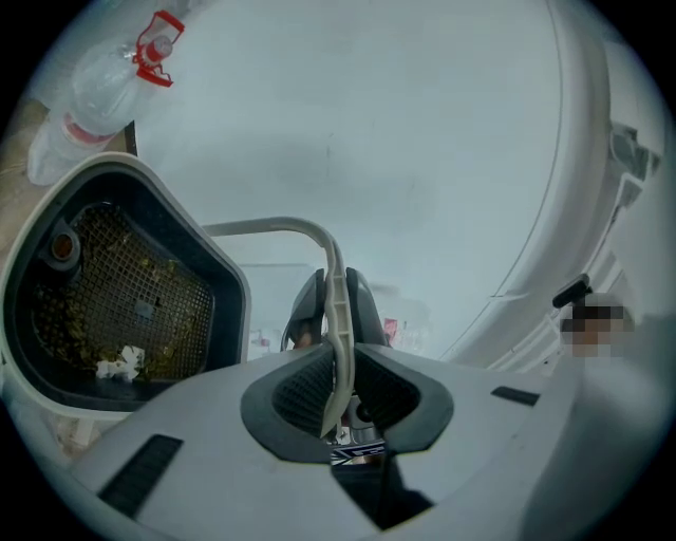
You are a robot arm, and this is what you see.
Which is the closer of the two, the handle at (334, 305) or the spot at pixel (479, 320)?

the handle at (334, 305)

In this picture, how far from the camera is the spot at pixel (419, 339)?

63.2 cm

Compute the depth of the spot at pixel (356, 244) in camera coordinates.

60.8 cm

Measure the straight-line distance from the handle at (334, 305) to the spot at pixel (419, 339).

69.1 cm

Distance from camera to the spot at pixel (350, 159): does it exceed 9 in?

yep

